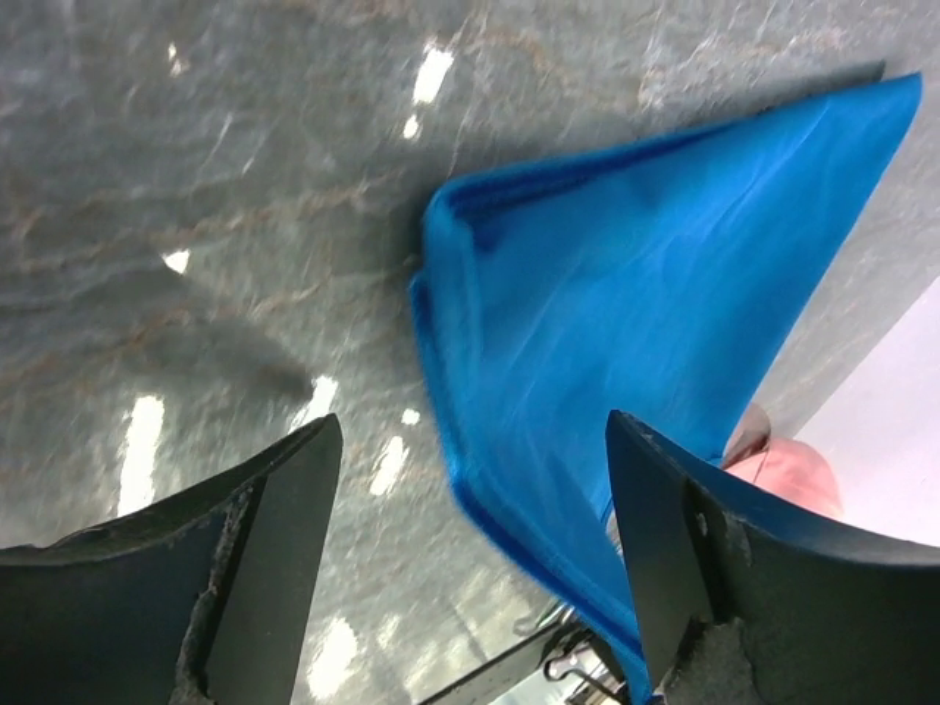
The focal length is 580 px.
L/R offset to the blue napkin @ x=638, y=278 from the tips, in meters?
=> right: 0.058 m
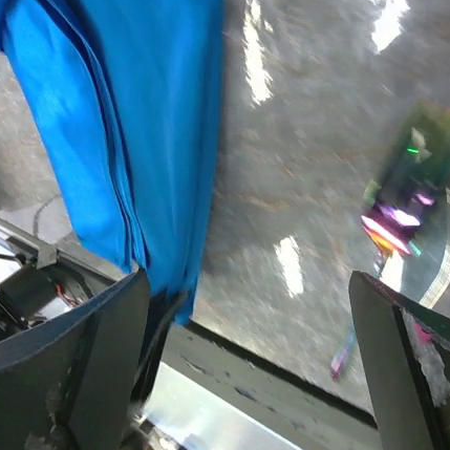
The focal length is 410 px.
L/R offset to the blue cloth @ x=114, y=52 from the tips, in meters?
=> left: 0.067 m
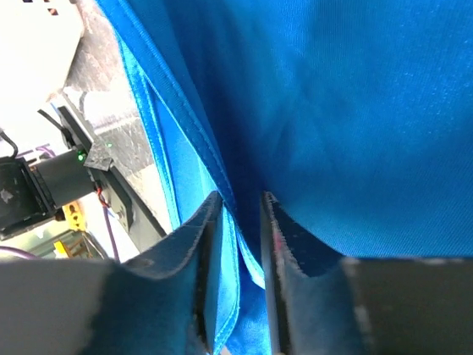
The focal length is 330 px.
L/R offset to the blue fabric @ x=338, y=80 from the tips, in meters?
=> right: 0.030 m
